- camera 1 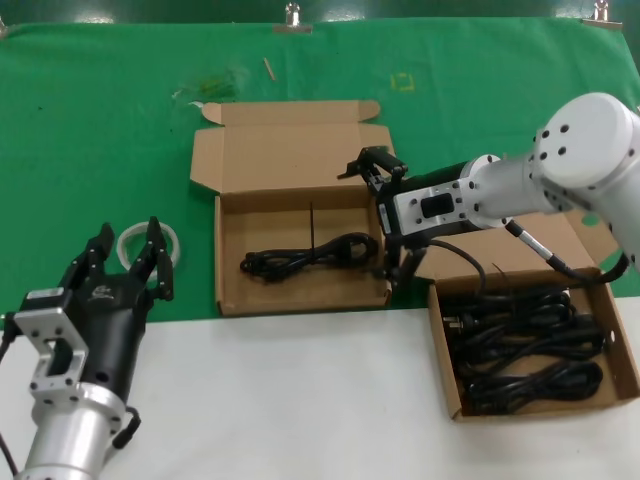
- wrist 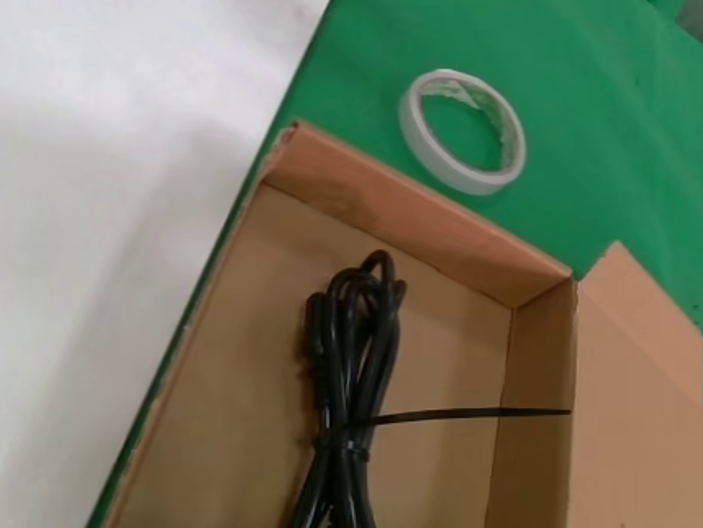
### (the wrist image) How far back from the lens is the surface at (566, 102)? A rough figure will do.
Its depth is about 50 cm.

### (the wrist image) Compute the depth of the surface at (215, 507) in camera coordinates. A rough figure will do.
Maybe 26 cm.

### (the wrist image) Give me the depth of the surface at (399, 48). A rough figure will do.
The camera is 44 cm from the surface at (399, 48).

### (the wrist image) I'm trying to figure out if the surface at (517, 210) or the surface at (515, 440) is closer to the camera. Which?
The surface at (515, 440) is in front.

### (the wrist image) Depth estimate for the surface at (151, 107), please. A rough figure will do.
Close to 33 cm.

